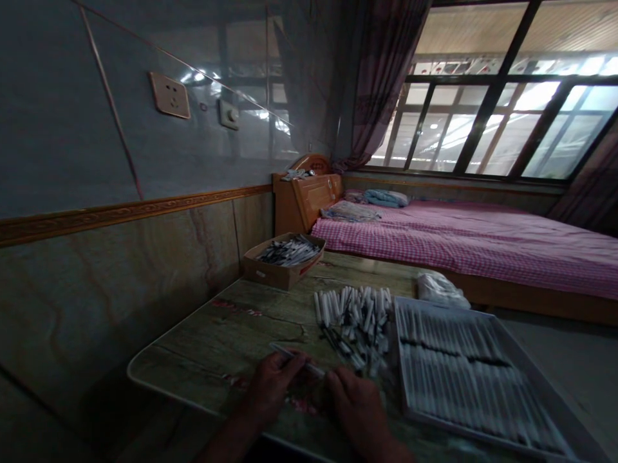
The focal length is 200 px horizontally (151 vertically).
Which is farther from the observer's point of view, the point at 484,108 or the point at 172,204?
the point at 484,108

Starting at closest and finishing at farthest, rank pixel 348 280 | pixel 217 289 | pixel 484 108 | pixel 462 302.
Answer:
pixel 462 302 → pixel 348 280 → pixel 217 289 → pixel 484 108

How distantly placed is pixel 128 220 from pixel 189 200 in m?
0.158

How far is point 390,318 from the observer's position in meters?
0.501

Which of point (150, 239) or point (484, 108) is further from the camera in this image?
point (484, 108)

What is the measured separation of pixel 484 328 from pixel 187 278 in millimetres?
845

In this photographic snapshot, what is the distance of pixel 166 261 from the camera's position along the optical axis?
1.946ft

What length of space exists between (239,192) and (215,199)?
13.6 cm

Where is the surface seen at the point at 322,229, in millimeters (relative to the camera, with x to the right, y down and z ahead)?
(73, -12, 1077)

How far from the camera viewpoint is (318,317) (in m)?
0.511

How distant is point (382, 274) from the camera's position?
2.420 feet

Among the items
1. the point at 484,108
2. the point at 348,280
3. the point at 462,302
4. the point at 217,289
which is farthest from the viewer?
the point at 484,108

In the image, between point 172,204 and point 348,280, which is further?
point 348,280

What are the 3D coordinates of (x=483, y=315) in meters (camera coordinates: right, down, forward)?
(0.464, 0.298, 0.516)

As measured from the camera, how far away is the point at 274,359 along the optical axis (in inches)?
13.73

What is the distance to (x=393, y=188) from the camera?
102.30 inches

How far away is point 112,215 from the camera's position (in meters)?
0.443

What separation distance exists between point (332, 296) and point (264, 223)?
2.171ft

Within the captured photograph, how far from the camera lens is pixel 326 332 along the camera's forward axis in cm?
46.8

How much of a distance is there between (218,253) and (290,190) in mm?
525

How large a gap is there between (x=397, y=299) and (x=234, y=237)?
67.2 cm

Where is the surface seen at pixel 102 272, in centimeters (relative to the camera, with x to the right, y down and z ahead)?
(-43.6, 11.4, 46.0)

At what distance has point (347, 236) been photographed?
3.397ft
